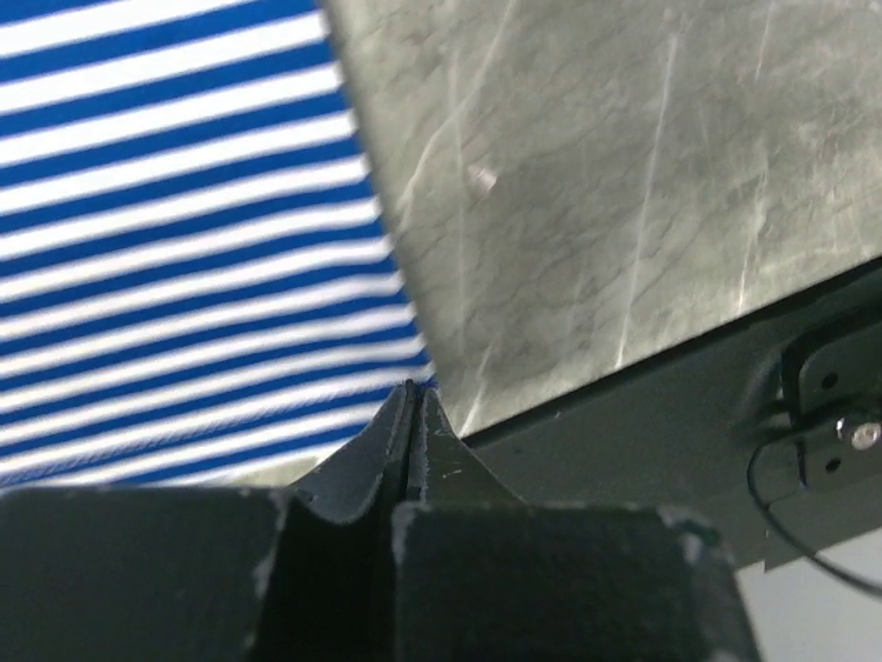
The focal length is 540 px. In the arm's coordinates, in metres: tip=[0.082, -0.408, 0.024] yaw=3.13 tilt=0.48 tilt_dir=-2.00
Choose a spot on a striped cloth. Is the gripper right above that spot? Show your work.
Striped cloth: at (207, 313)
Spot straight below the gripper: (411, 377)
Gap right in the image ≈ -0.053 m
Gap up in the image ≈ 0.024 m
Image right, in the arm's axes = (cos(yaw), sin(yaw)) = (cos(3.13), sin(3.13)) = (-1.000, 0.012)
Image up, in the arm's axes = (-sin(yaw), cos(yaw)) = (-0.012, -1.000)
Move = gap right * image right + gap up * image up = -0.053 * (-1.000, 0.012) + 0.024 * (-0.012, -1.000) = (0.053, -0.025) m
New position = tip + move = (0.082, -0.408) + (0.053, -0.025) = (0.135, -0.433) m
Distance to move = sqrt(0.053^2 + (-0.025)^2) = 0.059 m
Lined up (within 0.02 m)? 0.059 >= 0.02, so no
